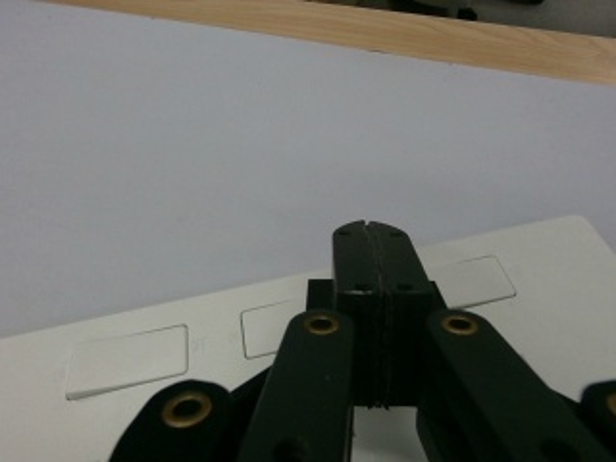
what is distance of the rocker switches at pixel (126,359) to the camera
Use inches.
4.2 inches
From where the camera is, is the surface at (77,25) the more distant one compared to the surface at (235,183)? Write 1 for yes and 0 for no.
1
Compute the norm of the vector from the rocker switches at pixel (126,359) to the surface at (487,108). Use inches.
7.3 inches
Which of these is closer to the viewer: the surface at (487,108) or the surface at (56,439)?
the surface at (56,439)
Check: the surface at (407,43) nearer than 20 inches to camera? Write 1 for yes and 0 for no.
1
